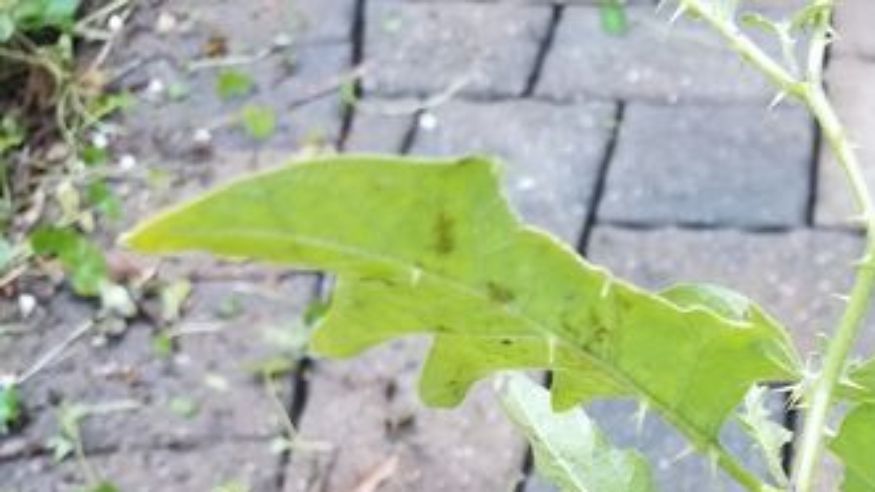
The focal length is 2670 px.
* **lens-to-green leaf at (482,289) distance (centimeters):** 57
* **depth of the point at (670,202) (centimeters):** 141
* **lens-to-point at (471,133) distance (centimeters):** 146
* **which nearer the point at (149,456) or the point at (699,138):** point at (149,456)
